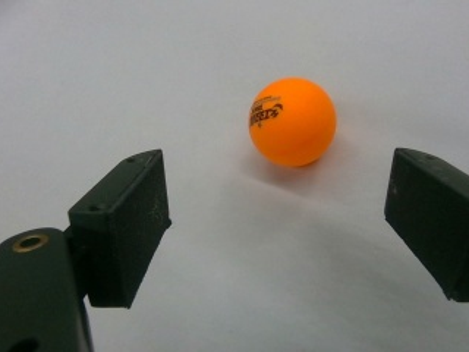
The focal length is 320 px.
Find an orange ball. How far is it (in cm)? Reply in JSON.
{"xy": [292, 121], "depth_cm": 12.8}
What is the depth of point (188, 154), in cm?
17.6
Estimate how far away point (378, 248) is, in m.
0.130
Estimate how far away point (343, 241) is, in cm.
13.5
